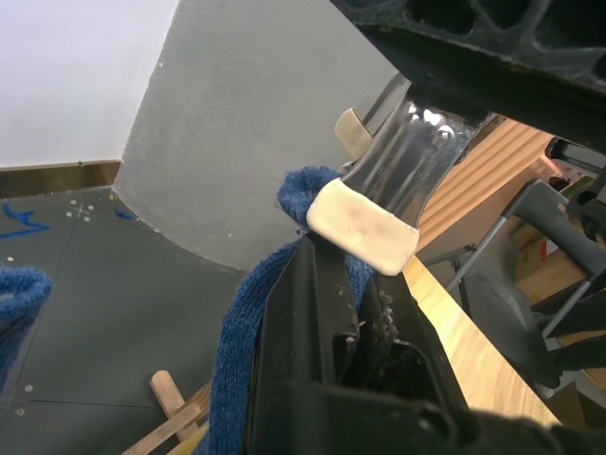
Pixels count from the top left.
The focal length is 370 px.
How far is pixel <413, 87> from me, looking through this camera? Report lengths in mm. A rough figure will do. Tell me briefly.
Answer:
Estimated at 69 millimetres.
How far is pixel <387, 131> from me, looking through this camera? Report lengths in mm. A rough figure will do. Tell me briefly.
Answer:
Estimated at 72 millimetres.
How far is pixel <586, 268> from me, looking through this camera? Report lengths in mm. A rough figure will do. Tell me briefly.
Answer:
Estimated at 1156 millimetres.
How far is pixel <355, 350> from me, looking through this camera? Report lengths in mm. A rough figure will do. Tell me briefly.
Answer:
Estimated at 67 millimetres.
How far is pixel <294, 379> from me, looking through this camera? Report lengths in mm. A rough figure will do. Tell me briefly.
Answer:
Estimated at 60 millimetres.
